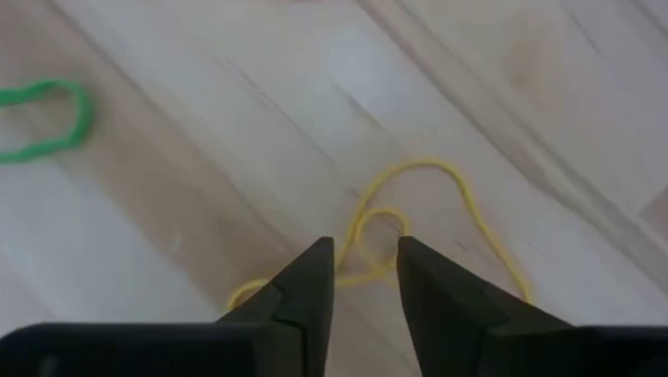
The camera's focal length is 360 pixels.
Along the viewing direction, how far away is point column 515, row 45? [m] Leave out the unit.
0.129
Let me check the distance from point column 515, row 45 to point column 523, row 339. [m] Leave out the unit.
0.114
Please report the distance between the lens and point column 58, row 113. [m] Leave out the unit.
0.132
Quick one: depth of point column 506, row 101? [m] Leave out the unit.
0.129
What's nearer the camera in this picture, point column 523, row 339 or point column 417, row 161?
point column 523, row 339
